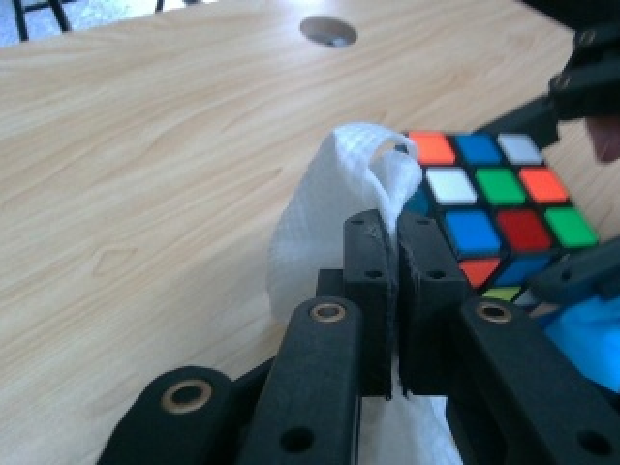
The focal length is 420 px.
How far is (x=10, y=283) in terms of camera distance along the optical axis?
0.639 ft

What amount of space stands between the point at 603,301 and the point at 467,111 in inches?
8.50

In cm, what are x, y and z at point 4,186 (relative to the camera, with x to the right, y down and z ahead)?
(-15.3, -2.3, 22.5)

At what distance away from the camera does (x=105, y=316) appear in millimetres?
189

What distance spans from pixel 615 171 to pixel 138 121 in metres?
0.332

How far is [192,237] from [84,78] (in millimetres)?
148

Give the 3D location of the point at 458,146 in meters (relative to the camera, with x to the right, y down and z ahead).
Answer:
(0.053, -0.031, 0.146)

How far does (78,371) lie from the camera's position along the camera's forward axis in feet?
0.574

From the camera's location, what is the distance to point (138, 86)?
11.24 inches

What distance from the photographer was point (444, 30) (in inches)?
15.31

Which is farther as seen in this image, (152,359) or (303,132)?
(303,132)

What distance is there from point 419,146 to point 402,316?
3.18 inches

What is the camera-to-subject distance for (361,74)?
1.067ft

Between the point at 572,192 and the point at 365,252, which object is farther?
the point at 572,192

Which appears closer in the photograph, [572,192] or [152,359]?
[152,359]

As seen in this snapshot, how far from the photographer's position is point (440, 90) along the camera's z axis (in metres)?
0.327

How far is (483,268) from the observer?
122mm

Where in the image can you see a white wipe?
(328, 208)
